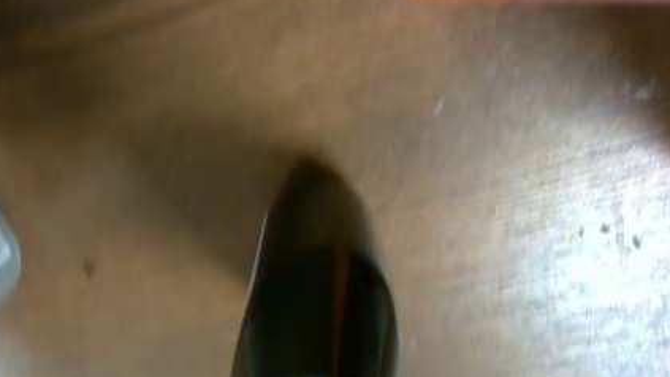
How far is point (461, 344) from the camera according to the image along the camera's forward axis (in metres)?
0.180

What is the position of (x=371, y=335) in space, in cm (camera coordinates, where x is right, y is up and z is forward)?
(0.7, -2.9, 9.9)

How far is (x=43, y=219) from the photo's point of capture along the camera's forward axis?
16.1 centimetres

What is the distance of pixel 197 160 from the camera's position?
0.155 m

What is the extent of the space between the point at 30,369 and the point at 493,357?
0.173 m

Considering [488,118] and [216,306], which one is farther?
[216,306]

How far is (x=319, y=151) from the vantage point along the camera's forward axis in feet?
0.507

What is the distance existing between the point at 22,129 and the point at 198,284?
0.074 meters

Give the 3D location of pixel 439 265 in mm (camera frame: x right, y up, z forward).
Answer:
(33, -25, 169)

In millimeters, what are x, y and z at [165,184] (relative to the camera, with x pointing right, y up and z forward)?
(-53, 1, 157)

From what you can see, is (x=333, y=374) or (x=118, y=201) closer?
(x=333, y=374)

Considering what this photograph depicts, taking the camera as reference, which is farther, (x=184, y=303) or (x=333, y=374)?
(x=184, y=303)

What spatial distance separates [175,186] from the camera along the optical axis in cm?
15.7

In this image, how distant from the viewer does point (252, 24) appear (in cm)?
14.1

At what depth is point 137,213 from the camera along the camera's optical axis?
16.1cm

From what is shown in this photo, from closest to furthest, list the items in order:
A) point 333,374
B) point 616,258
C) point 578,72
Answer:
point 333,374
point 578,72
point 616,258

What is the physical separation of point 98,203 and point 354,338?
0.343 ft

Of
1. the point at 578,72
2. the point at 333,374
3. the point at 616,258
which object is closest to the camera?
the point at 333,374

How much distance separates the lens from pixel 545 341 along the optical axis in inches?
7.06

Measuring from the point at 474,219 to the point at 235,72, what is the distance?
0.277ft

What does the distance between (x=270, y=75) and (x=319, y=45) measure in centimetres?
1.6

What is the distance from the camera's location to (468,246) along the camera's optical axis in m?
0.166

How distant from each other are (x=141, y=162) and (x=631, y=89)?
14.1 centimetres
